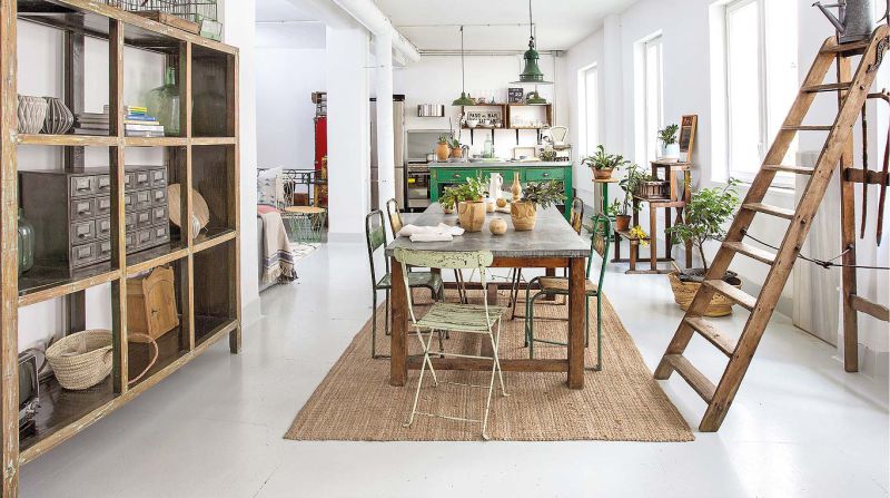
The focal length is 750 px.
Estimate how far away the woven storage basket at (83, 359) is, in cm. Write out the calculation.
Edge pixels: (44, 355), (113, 355)
Physical span ≈ 33.7 cm
Span in the image = 113 - 44 = 69 px
Distance = focal length * physical span / span in the image = 750 * 33.7 / 69 = 366.3 cm
